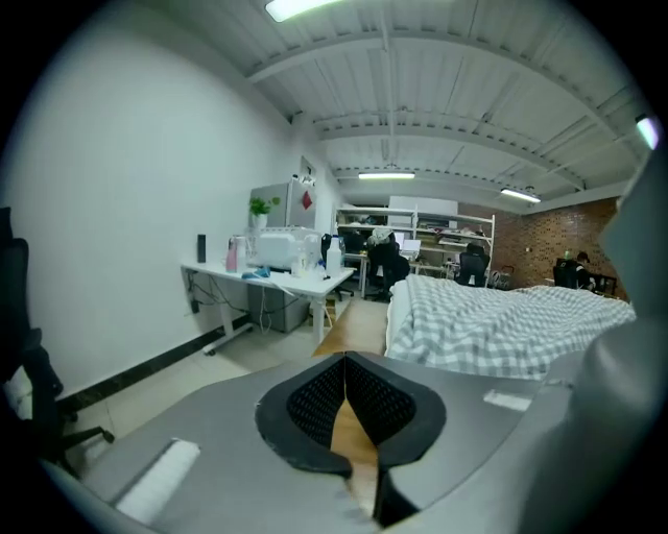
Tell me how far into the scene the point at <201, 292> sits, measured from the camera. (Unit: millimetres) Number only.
1057
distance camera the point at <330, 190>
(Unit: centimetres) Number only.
350.6
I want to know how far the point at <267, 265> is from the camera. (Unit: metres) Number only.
0.912
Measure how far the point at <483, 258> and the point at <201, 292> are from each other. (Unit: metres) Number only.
3.685
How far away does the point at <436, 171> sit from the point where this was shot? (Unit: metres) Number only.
2.939
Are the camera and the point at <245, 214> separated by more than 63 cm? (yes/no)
yes
